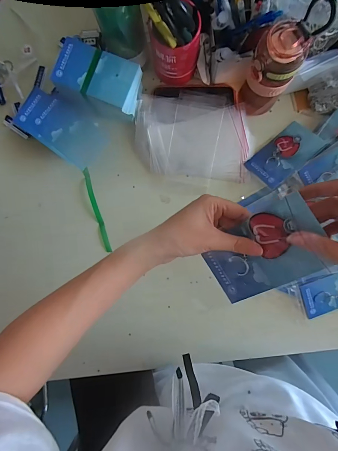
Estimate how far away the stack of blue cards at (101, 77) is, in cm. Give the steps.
Endpoints: (56, 61), (138, 97)
Actual size ≈ 16.4 cm
Size in the image = √((138 - 56)² + (97 - 61)²) = 90 px
Focal length ≈ 290 px
Depth = focal length × actual size / size in the image = 290 × 16.4 / 90 = 52.8 cm
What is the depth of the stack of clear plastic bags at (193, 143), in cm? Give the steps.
Endpoints: (135, 139), (250, 139)
Actual size ≈ 23.0 cm
Size in the image = 250 - 135 = 115 px
Depth = focal length × actual size / size in the image = 290 × 23.0 / 115 = 58.0 cm
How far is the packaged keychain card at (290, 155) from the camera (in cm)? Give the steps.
Endpoints: (257, 177), (312, 131)
Actual size ≈ 14.0 cm
Size in the image = √((312 - 257)² + (177 - 131)²) = 72 px
Depth = focal length × actual size / size in the image = 290 × 14.0 / 72 = 56.4 cm
